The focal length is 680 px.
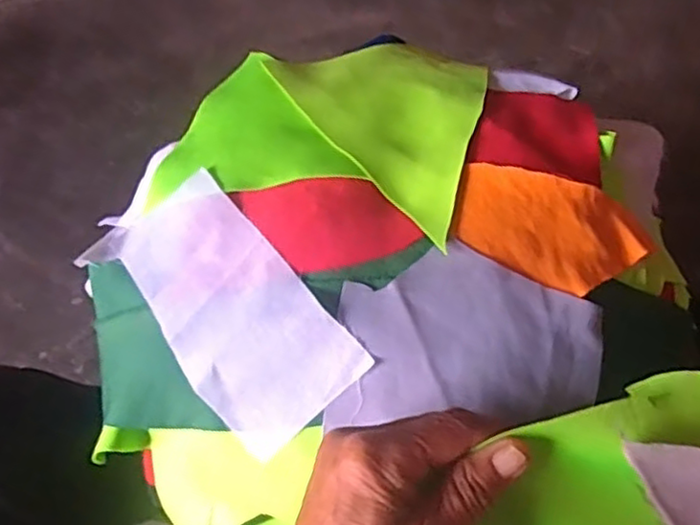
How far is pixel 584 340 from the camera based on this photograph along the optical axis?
360 mm

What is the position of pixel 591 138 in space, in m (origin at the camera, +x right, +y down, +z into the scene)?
(0.152, -0.078, 0.420)

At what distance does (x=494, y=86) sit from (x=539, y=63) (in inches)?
25.89

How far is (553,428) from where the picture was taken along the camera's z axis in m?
0.284

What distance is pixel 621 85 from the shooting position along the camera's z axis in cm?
103.6

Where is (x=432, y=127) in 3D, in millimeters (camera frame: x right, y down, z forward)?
(51, -83, 415)

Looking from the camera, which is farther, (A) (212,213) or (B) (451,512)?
(A) (212,213)

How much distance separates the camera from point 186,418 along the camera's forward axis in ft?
1.249

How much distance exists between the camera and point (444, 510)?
267 millimetres

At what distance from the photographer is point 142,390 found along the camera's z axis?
0.397 metres

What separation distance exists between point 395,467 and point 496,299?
0.127 m

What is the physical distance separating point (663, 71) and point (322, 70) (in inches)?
31.27

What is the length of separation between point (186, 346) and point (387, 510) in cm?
16.9

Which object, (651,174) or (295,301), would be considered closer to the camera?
(295,301)

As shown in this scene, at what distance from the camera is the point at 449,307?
358 millimetres

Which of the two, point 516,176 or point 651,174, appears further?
point 651,174

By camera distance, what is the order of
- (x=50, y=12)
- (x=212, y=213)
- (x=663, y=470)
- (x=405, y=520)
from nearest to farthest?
(x=405, y=520), (x=663, y=470), (x=212, y=213), (x=50, y=12)

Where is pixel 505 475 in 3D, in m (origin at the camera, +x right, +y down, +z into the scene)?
(0.063, 0.087, 0.276)

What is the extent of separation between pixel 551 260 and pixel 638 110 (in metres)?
0.757

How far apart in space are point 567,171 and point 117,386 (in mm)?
297

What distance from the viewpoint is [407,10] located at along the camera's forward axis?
44.87 inches

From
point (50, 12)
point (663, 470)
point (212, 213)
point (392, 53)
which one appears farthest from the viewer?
point (50, 12)

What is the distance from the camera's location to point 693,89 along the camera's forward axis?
3.361ft
